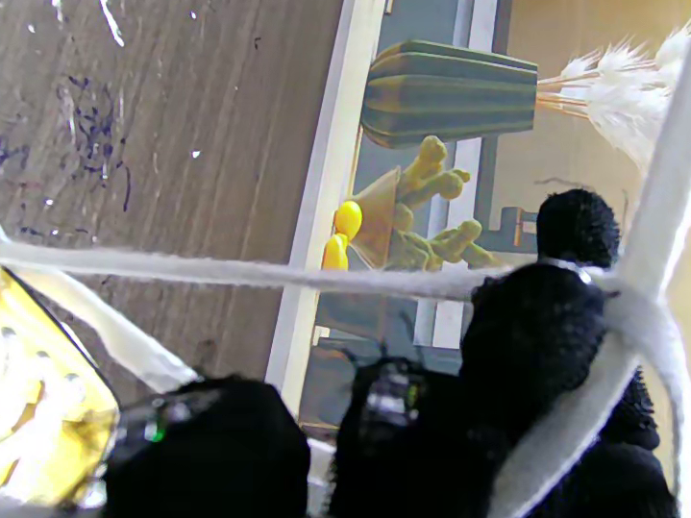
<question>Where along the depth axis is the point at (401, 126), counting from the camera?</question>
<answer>About 575 mm</answer>
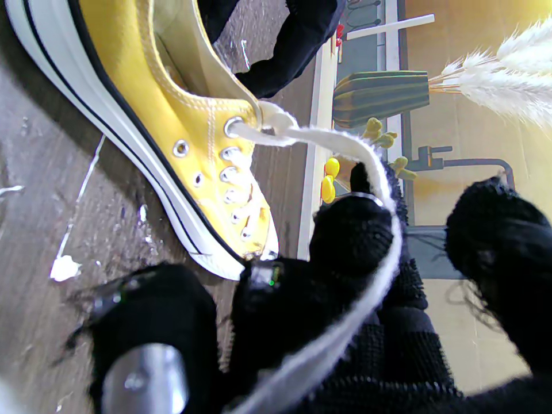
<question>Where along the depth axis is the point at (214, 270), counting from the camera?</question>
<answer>About 261 mm</answer>
